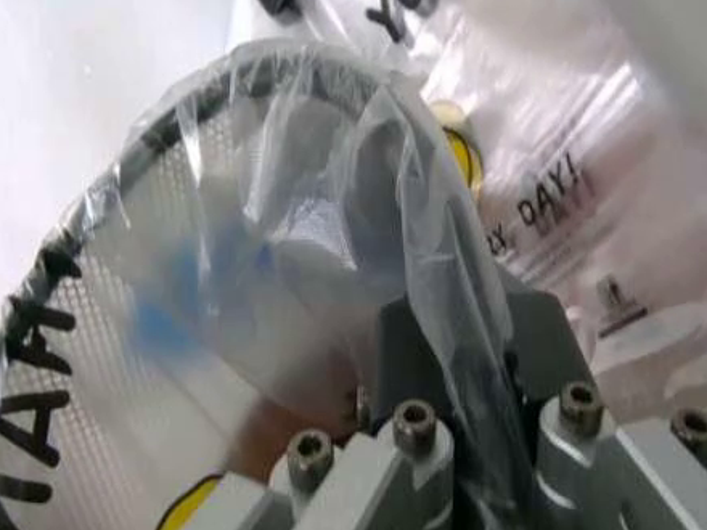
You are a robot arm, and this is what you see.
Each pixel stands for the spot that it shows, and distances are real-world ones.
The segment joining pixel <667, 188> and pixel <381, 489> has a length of 25.0 centimeters.
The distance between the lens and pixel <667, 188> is 25.8 centimeters.
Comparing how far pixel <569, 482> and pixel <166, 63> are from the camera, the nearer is pixel <569, 482>.
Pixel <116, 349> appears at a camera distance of 21.0 centimeters.
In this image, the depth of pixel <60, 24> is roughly 58.9 centimeters.
